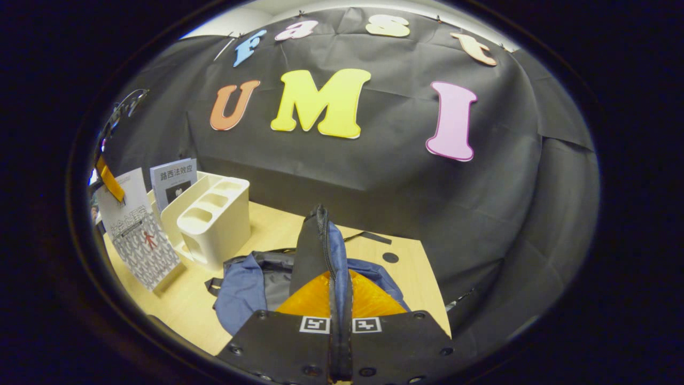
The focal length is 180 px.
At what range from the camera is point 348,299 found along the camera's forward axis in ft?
0.31

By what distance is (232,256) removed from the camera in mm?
417

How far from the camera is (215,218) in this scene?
318mm

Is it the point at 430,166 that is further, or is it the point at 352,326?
the point at 430,166

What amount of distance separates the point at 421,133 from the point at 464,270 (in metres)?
0.63

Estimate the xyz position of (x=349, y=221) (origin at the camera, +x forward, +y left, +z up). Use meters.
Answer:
(0.673, -0.042, -0.054)

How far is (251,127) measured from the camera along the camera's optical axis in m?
0.62

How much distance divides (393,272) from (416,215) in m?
0.24

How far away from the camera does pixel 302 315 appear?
0.250 feet

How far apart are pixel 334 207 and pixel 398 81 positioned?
0.57 metres

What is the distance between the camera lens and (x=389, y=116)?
463mm

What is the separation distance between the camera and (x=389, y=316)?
68 millimetres

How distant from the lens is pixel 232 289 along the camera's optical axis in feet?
1.00

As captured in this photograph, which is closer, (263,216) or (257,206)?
(263,216)

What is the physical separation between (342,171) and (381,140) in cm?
17.7

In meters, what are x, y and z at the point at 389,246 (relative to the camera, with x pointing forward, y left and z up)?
(0.612, -0.189, -0.153)

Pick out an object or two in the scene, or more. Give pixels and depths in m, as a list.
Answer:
- blue schoolbag (240, 289): 0.315 m

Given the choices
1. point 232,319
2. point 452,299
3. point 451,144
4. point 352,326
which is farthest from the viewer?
point 452,299
